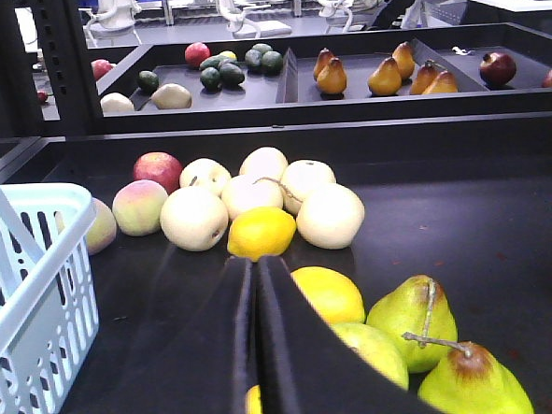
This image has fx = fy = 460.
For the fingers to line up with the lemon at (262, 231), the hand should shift 0.8 in to the right.
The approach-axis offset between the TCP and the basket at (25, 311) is 6.0 in.
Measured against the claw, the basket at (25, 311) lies left.
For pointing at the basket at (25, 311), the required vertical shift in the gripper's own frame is down.
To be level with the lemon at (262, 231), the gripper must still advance 15.0 in.
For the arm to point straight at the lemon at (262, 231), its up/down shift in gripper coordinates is 7.3 in down.
